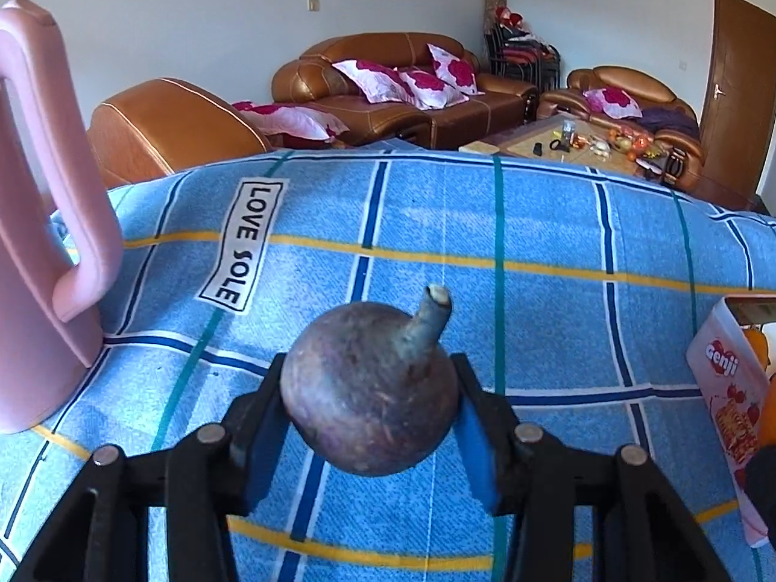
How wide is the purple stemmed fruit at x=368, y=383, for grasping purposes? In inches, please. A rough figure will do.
about 2 inches
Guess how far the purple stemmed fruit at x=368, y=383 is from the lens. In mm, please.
about 82 millimetres
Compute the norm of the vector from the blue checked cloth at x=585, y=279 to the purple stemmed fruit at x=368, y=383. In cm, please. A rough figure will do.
about 18 centimetres
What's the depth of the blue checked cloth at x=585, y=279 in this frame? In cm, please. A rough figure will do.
about 20 centimetres
